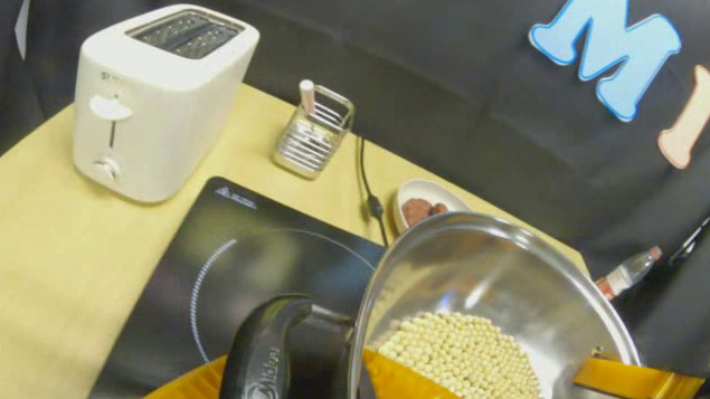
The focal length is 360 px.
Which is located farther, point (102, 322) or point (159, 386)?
point (102, 322)

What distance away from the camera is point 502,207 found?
0.869 metres

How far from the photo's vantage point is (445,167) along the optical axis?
2.604 ft

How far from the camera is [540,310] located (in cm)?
27.8

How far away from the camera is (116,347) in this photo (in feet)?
0.611

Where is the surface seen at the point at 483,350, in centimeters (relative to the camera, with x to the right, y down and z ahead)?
(10.8, 13.8, 25.3)

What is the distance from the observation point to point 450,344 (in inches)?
9.50

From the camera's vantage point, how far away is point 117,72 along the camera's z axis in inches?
9.00

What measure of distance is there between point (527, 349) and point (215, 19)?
0.554 metres

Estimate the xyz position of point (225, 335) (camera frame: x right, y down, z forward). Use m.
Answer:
(-0.094, 0.120, 0.240)

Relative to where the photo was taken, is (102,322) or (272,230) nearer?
(102,322)

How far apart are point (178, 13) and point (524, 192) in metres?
0.845

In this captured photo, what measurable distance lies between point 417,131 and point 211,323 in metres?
0.609

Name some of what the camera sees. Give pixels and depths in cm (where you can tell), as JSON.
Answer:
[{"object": "steel pot", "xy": [484, 279], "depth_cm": 27.2}, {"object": "white toaster", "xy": [154, 101], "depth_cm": 25.2}, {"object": "wire holder", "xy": [314, 131]}, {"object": "black induction cooktop", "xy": [238, 263], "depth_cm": 29.7}]

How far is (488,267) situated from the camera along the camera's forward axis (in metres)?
0.269

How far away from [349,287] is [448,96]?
1.646ft

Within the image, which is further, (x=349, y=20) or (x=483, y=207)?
(x=483, y=207)

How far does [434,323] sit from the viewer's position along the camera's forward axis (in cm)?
24.9
